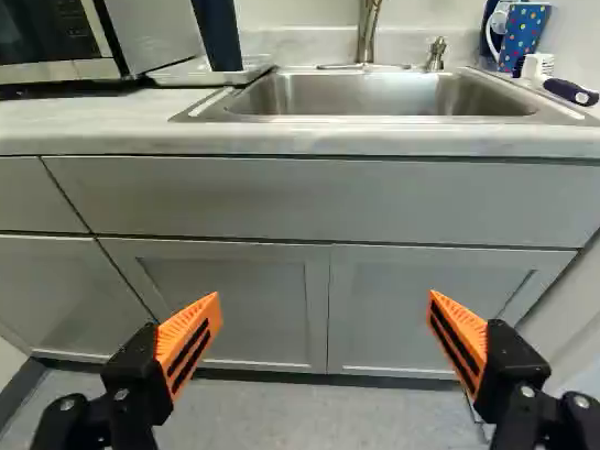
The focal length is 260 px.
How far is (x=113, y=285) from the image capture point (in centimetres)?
65.4

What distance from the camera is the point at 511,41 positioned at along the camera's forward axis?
0.603 m

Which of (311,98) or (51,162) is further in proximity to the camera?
(311,98)

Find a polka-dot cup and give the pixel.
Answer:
[521,34]

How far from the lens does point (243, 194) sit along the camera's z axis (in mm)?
426

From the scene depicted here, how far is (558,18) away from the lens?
529mm

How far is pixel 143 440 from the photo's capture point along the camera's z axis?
8.8 centimetres

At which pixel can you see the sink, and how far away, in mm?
(383, 97), 731 mm

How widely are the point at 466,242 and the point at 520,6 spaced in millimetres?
577

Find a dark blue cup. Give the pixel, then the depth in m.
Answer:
(215, 26), 0.568 m

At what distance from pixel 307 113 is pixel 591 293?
75.2cm

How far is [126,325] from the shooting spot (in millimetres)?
734

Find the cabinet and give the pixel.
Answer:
(225,297)

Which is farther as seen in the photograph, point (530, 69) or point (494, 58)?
point (494, 58)

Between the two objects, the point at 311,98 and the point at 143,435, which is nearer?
the point at 143,435

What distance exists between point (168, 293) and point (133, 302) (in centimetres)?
10.5

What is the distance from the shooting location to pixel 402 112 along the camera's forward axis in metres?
0.742

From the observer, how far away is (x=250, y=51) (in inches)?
32.36

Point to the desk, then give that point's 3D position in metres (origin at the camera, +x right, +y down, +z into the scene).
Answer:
(323, 135), at (0.032, -0.118, 0.358)

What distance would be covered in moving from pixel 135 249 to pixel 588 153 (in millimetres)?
770

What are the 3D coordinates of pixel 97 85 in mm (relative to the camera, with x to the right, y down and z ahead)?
(-432, -298, 610)

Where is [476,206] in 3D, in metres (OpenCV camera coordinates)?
(0.275, -0.029, 0.390)

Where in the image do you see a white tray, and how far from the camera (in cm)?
(207, 74), 57.6 cm
